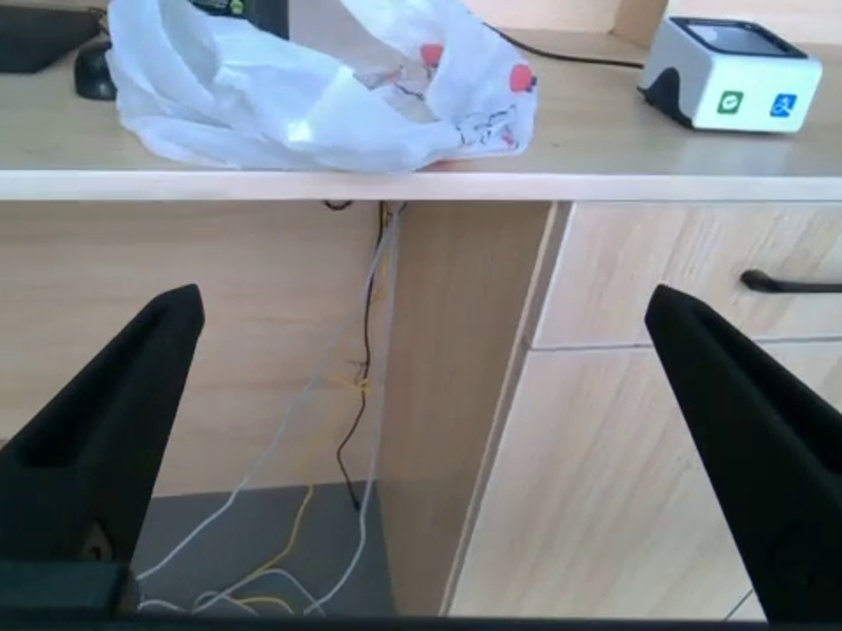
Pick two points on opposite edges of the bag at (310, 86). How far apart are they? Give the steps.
Actual size ≈ 29.7 cm
Endpoints: (116, 86), (539, 86)
Size in pixels = 539 − 116 = 423 px
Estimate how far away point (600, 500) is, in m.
0.619
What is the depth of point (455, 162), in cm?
36.1
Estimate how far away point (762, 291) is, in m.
0.442
